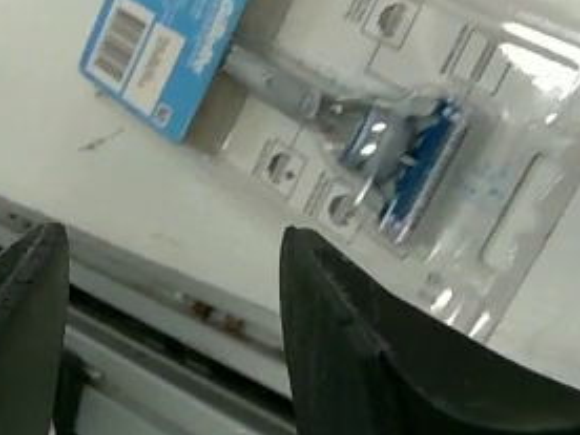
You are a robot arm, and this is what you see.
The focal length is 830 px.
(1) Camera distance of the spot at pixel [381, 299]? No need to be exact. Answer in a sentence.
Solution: The depth of the spot at pixel [381, 299] is 0.11 metres.
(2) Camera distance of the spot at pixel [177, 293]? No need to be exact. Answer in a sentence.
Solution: The depth of the spot at pixel [177, 293] is 0.32 metres.
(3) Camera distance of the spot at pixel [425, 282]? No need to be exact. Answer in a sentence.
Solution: The depth of the spot at pixel [425, 282] is 0.26 metres.
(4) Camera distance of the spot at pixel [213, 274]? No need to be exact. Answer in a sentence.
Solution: The depth of the spot at pixel [213, 274] is 0.31 metres.
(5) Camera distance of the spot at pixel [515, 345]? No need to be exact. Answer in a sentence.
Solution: The depth of the spot at pixel [515, 345] is 0.24 metres.
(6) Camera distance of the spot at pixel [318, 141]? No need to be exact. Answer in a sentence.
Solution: The depth of the spot at pixel [318, 141] is 0.28 metres.
